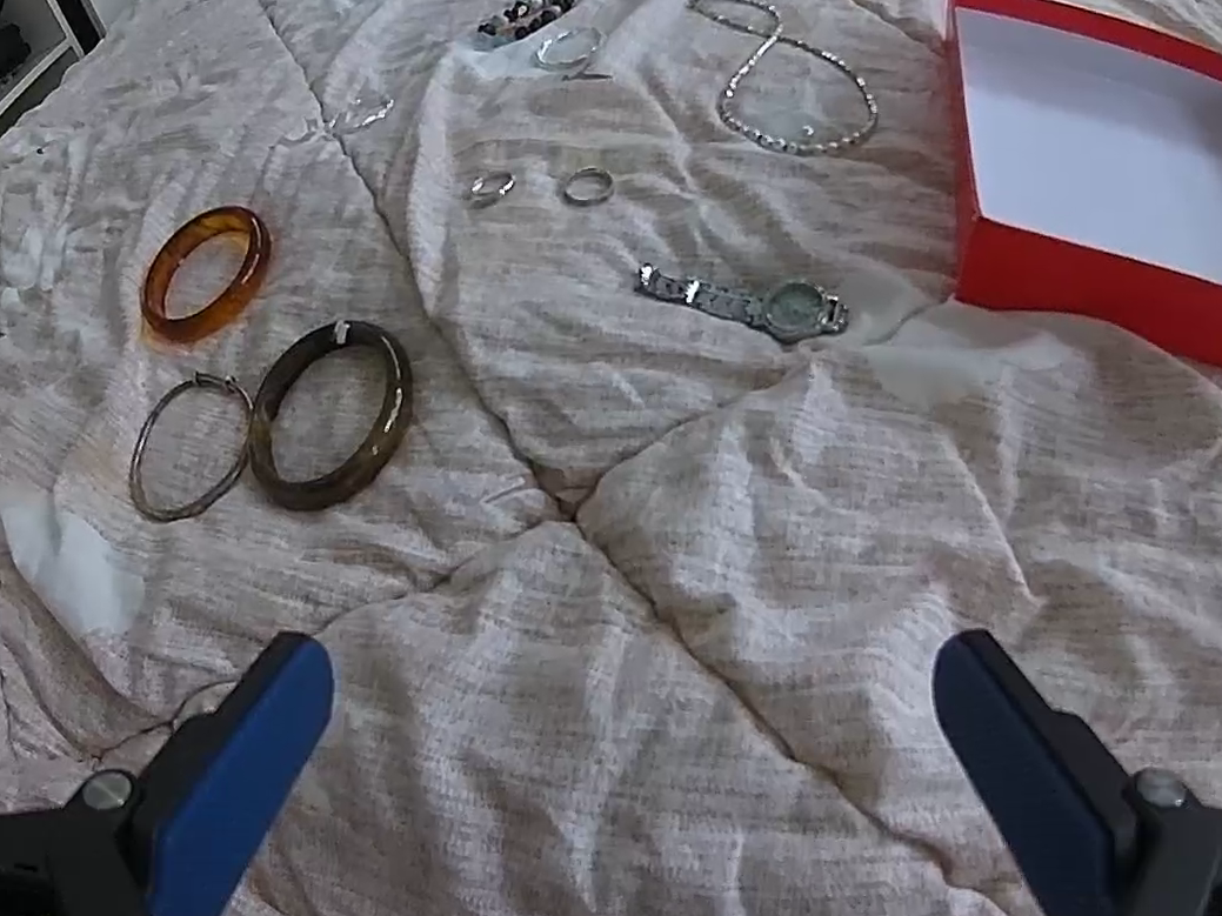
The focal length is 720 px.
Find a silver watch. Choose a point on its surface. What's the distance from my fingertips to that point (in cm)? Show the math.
Where the fingertips would meet: at (641, 624), depth ≈ 12.9 cm
Silver watch: at (792, 309), depth ≈ 23.5 cm
Ahead = object depth − fingertip depth = 23.5 − 12.9 = 10.6 cm
Right of the fingertips ≈ 5.1 cm
Down from the fingertips ≈ -7.5 cm
Straight-line distance = √(ahead² + right² + down²) = √(10.6² + 5.1² + (-7.5)²) = 14.0 cm
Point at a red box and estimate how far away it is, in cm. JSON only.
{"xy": [1144, 182], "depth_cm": 25.4}
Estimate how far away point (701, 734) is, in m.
0.153
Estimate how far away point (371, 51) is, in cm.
39.2
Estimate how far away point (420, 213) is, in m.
0.279
